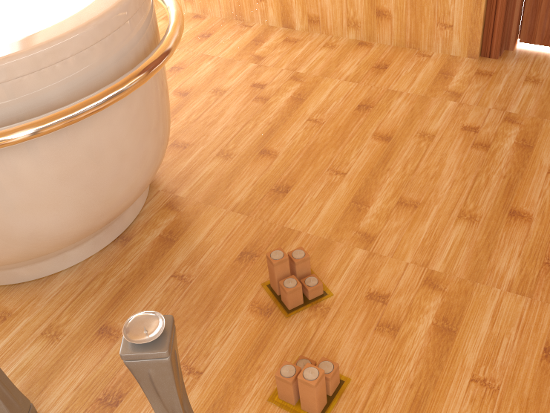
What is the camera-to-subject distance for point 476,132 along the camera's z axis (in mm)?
2196

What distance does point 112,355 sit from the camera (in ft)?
5.33

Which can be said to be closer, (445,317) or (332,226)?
(445,317)

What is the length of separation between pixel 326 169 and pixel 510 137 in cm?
63

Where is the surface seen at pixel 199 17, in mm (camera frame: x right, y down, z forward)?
(-349, -876, 3104)

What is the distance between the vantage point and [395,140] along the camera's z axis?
7.23 ft

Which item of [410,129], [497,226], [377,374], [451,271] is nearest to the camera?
[377,374]

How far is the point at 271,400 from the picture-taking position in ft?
4.83

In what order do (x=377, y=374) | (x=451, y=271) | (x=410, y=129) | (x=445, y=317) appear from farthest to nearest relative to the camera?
(x=410, y=129)
(x=451, y=271)
(x=445, y=317)
(x=377, y=374)

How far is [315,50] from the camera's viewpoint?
2.75 meters

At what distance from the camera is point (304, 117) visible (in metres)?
2.37

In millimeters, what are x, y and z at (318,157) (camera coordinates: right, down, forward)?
(145, -163, 2175)

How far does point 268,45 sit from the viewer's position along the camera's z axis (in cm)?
282

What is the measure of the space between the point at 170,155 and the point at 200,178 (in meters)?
0.18

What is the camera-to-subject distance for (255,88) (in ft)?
8.38

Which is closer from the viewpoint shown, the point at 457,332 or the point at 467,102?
the point at 457,332

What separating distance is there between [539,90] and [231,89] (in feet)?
3.75

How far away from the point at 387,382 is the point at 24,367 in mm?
876

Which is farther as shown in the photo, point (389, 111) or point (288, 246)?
point (389, 111)

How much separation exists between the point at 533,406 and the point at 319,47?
180 cm

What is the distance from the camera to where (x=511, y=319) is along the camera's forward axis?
158cm

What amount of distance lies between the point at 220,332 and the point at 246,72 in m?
1.32

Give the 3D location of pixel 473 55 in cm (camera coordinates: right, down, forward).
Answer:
(78, -59, 257)
